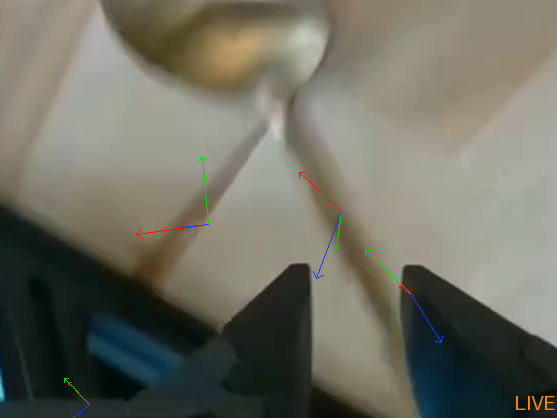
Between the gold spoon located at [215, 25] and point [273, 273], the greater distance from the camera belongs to point [273, 273].
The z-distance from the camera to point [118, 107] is 17.5 centimetres.
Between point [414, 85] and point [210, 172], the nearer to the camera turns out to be point [414, 85].
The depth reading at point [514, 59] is 13.5 centimetres.
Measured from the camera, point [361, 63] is 14.6 centimetres away.
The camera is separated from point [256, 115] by 16.4 centimetres.
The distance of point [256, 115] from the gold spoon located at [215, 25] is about 3.0 centimetres.
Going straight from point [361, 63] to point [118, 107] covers 8.0 centimetres.
